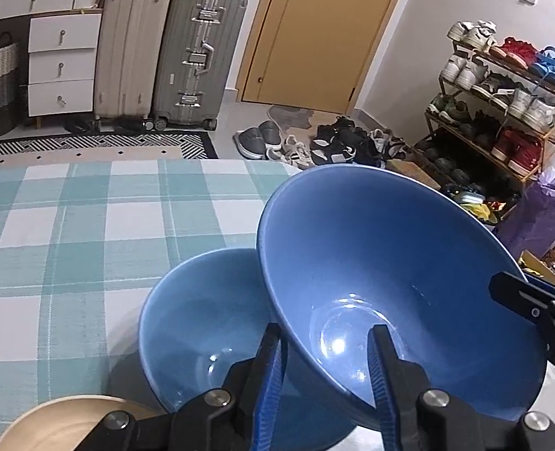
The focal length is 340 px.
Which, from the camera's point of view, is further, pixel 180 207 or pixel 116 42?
pixel 116 42

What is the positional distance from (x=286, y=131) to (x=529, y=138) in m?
1.630

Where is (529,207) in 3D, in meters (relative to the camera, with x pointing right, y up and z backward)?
(1.240, 0.108, -1.350)

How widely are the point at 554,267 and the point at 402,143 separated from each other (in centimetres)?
135.9

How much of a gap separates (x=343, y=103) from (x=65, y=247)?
3.083 metres

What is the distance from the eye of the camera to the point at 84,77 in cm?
155.8

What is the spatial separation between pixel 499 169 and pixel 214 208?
1.808 meters

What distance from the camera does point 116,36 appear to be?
1.462m

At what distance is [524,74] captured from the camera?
1327mm

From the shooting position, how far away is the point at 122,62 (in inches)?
62.15

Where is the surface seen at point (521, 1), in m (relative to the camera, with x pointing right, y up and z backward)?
(1.575, 1.592, -1.484)

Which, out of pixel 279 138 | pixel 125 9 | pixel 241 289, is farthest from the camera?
pixel 279 138

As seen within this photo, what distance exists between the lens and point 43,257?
40.1 cm

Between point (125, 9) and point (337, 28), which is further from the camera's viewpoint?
point (337, 28)

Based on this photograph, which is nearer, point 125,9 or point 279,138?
point 125,9

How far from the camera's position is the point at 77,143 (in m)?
1.669

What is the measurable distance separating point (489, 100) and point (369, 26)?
1604 mm

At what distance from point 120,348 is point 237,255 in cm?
17.7

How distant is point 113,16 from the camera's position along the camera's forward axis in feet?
4.520

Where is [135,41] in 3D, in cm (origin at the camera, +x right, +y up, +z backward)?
(-80.3, 98.9, -153.0)

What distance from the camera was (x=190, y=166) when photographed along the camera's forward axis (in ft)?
2.186

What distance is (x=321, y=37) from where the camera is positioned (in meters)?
2.564

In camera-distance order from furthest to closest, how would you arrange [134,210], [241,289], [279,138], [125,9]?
[279,138] → [125,9] → [134,210] → [241,289]
